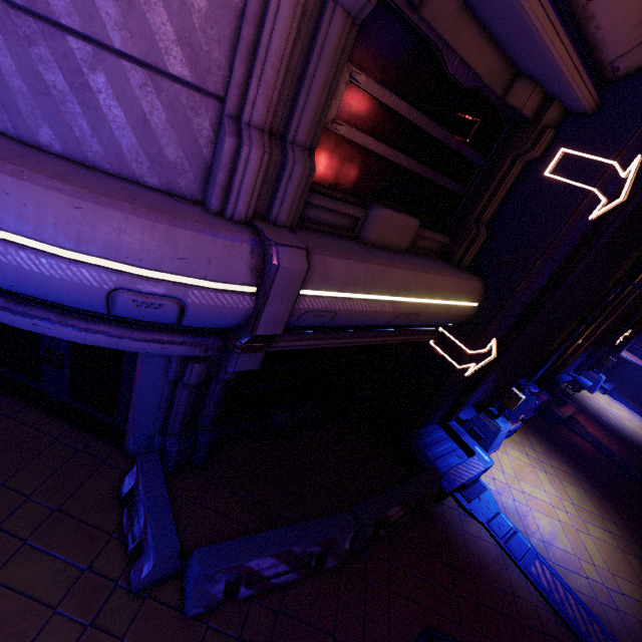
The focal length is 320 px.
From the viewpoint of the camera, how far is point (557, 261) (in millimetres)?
6828

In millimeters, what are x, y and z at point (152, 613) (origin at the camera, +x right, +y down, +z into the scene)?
(-2169, 3775, 4145)

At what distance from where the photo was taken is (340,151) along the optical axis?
429cm

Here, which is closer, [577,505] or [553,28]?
[553,28]

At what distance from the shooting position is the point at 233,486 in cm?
591

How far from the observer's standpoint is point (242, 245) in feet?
10.4

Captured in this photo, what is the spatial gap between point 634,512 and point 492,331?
9.14 metres

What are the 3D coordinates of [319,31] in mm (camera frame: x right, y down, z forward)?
(-14, -2694, 2988)

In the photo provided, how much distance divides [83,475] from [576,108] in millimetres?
9873

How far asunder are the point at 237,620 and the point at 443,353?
5.83 m

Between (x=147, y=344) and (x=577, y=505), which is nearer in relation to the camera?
(x=147, y=344)

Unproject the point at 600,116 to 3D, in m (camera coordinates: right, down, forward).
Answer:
(4.45, -3.25, 5.11)

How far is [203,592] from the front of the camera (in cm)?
412

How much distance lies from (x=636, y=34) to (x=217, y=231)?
6.00m

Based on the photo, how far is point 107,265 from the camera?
275 centimetres

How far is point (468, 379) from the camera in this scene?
28.3ft

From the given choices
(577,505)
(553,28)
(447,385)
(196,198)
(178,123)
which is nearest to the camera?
(178,123)

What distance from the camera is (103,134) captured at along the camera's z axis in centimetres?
302

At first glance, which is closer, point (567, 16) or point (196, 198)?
point (196, 198)

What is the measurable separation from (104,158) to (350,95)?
112 inches

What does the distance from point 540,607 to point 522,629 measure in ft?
2.66

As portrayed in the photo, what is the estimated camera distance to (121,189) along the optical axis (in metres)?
2.96

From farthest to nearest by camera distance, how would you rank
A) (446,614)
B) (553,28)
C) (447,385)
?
(447,385) → (446,614) → (553,28)
